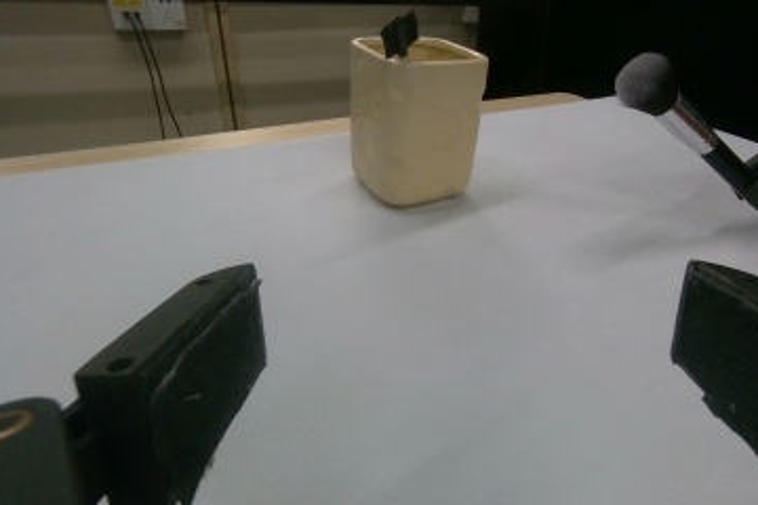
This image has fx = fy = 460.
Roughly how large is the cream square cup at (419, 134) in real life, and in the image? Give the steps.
Real size ≈ 13.4 cm
Endpoints: (419, 38), (419, 203)
Size in the image = 203 − 38 = 165 px
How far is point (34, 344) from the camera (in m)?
0.21
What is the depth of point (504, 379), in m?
0.22
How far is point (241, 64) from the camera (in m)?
1.38
